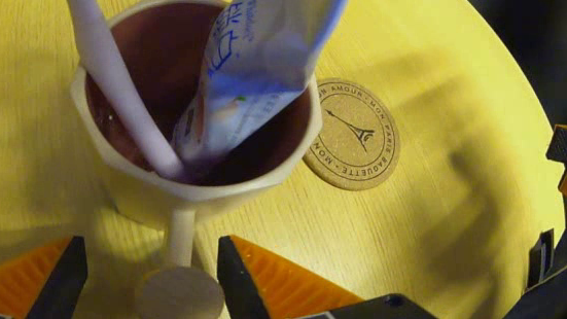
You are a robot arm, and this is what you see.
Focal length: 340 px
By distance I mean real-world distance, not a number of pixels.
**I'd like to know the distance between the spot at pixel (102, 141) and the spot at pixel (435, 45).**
38.3cm

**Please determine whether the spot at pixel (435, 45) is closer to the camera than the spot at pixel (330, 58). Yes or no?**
no

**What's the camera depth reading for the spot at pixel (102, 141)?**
7.9cm

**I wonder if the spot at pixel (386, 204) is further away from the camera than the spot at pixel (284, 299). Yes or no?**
yes

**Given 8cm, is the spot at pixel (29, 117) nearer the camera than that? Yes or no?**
no

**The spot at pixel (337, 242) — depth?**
20.9cm

